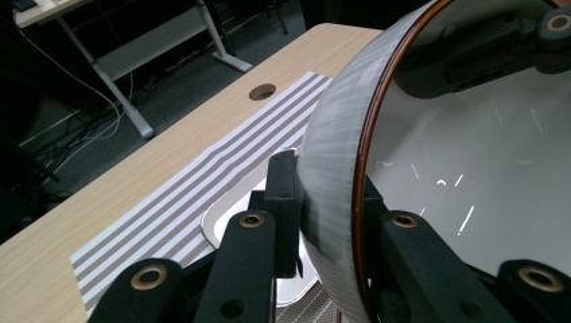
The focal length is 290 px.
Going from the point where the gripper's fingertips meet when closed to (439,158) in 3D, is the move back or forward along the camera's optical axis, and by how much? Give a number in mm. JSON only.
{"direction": "forward", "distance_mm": 36}

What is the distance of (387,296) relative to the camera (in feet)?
0.210

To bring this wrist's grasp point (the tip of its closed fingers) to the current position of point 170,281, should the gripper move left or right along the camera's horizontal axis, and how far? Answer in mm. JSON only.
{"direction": "left", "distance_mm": 32}

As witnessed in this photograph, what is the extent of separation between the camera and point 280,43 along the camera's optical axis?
216.4 cm

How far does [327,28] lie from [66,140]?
202.9 centimetres

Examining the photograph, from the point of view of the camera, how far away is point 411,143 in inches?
5.87

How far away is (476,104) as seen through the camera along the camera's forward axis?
142mm

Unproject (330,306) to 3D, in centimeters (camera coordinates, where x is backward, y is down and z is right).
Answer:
(-25.0, 12.4, 3.9)

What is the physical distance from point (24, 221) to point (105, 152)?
51.4cm

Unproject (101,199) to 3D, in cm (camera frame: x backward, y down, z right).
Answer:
(-42.9, 5.7, -27.2)

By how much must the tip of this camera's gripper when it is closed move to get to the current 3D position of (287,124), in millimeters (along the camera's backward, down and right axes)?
(-320, -62, -7)

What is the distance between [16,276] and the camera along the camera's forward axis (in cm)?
36.9

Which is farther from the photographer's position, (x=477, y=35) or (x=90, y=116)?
(x=90, y=116)

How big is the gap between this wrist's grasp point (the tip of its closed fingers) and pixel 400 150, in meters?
0.062

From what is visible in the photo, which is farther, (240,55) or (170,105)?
(240,55)

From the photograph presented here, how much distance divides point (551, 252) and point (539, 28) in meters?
0.094

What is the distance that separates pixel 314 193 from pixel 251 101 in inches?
17.43

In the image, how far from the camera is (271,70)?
0.559 m

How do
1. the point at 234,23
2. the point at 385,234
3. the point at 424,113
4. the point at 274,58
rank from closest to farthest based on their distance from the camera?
the point at 385,234 < the point at 424,113 < the point at 274,58 < the point at 234,23

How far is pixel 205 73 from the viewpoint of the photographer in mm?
2142

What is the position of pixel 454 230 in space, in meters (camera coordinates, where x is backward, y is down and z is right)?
(-0.144, 0.034, 0.084)

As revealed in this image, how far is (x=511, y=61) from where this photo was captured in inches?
3.58

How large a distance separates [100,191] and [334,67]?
42.8cm

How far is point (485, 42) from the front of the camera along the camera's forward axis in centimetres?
8.9

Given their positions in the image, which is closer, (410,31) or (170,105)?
(410,31)

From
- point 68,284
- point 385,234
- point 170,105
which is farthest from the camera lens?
point 170,105

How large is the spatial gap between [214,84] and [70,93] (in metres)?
0.882
